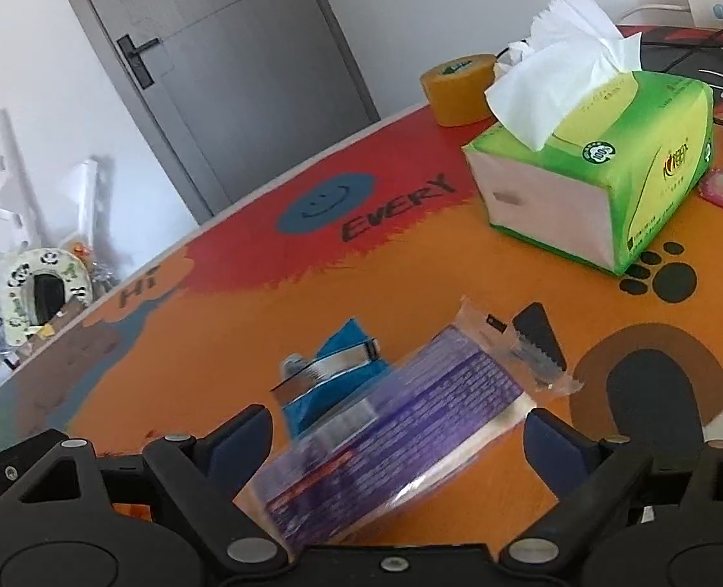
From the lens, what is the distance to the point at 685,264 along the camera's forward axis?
0.20 meters

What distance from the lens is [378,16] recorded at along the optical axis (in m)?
1.34

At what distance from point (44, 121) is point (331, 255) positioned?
67.11 inches

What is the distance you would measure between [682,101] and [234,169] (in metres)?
1.78

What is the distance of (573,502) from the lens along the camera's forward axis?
0.215 feet

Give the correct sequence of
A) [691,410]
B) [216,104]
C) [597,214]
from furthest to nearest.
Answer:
[216,104], [597,214], [691,410]

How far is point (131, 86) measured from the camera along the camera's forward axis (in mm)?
1508

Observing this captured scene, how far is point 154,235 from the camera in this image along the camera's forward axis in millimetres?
1785

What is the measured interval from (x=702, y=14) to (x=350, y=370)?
1.862 feet

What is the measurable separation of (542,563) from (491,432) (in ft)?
0.36

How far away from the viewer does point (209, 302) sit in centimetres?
36.4

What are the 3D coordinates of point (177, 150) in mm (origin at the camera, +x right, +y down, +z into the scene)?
(-708, -543, 1682)

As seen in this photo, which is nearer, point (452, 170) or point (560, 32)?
point (560, 32)

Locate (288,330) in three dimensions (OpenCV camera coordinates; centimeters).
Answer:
(-4.5, 2.3, 29.1)

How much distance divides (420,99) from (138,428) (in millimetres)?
1415

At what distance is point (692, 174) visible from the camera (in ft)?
0.71

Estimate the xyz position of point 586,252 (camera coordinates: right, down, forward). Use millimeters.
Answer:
(110, -21, 218)

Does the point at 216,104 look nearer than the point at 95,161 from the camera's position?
No

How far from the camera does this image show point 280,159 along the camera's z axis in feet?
6.10

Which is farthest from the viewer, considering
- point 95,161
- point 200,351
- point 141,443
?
point 95,161

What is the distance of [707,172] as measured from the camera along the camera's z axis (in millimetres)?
233

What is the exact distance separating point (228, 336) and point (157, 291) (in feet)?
0.52

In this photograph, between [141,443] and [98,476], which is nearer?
[98,476]
